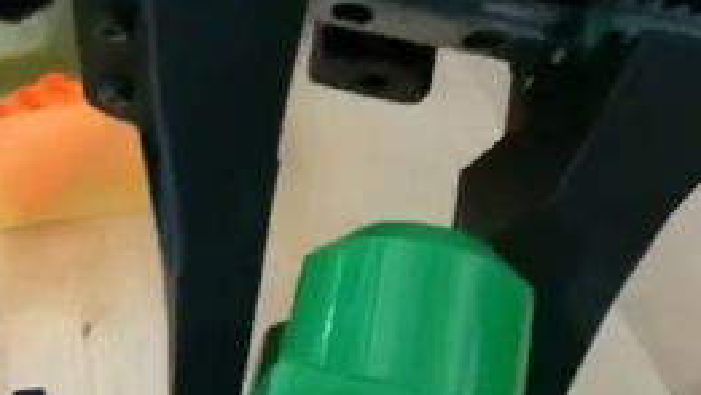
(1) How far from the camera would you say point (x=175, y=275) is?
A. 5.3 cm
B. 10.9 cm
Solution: B
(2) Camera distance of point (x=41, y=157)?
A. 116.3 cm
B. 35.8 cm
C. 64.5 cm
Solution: B
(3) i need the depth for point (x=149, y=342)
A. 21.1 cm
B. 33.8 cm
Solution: B
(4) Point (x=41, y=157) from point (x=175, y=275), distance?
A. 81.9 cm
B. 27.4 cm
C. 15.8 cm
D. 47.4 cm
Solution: B
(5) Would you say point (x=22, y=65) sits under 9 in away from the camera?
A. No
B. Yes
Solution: A
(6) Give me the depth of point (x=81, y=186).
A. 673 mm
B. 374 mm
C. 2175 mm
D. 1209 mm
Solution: B
